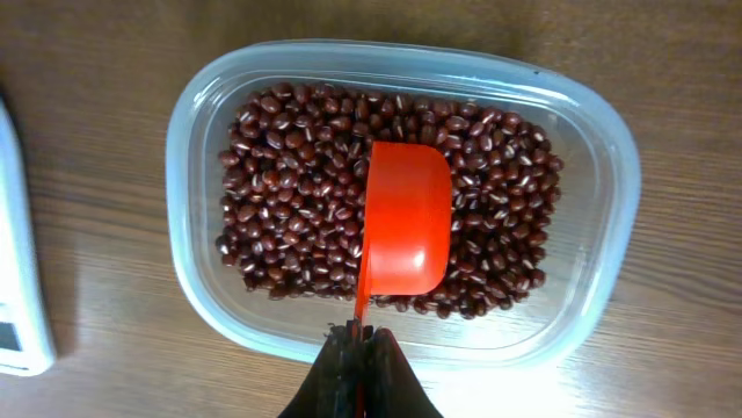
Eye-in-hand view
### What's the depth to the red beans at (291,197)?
15.2cm.

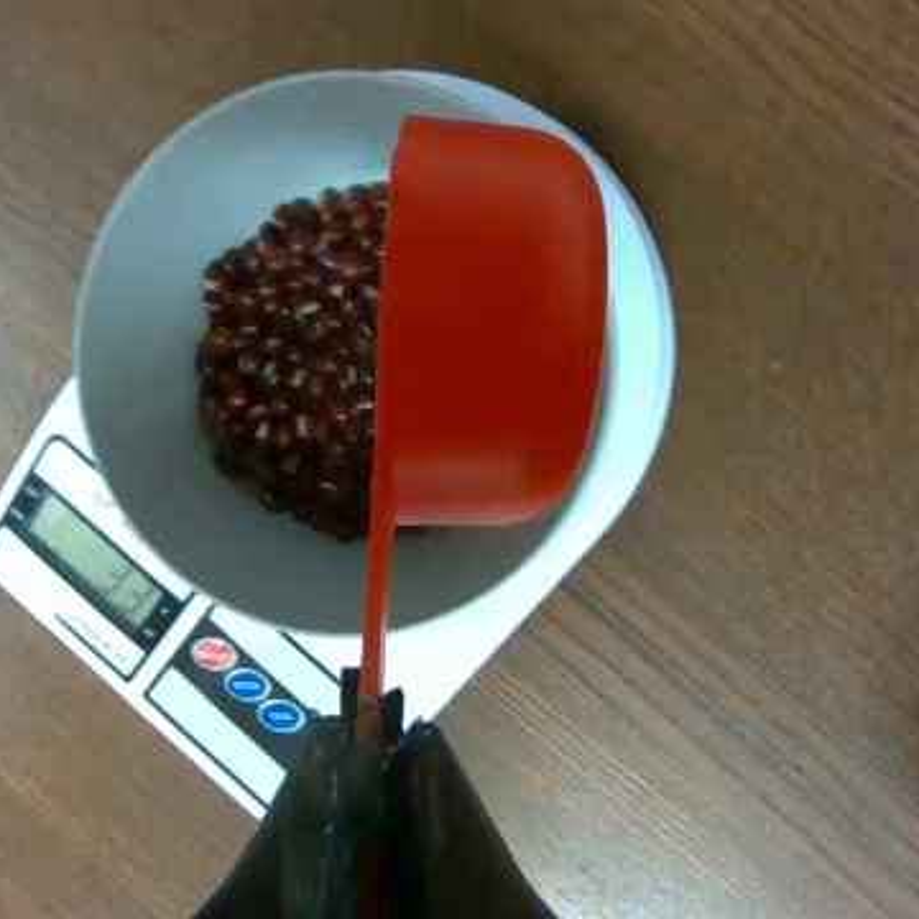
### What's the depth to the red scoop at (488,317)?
9.6cm.

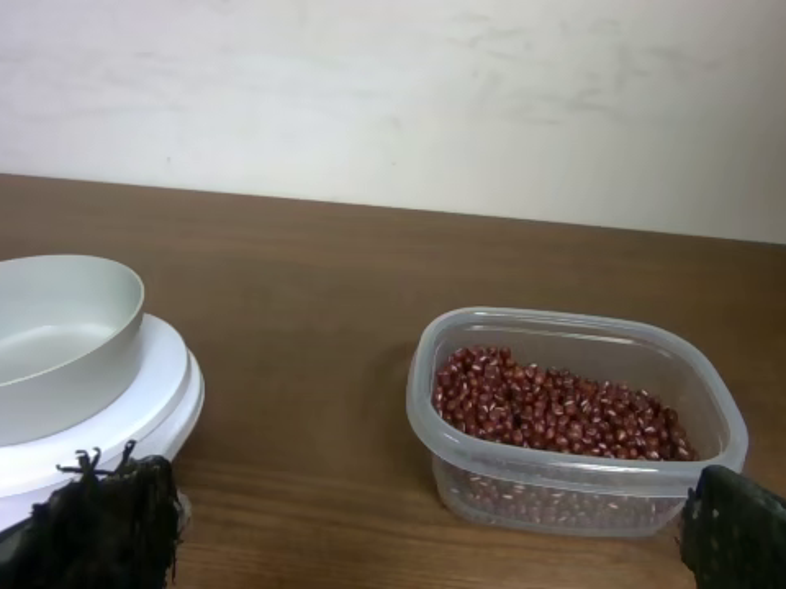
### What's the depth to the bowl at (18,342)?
30.9cm.

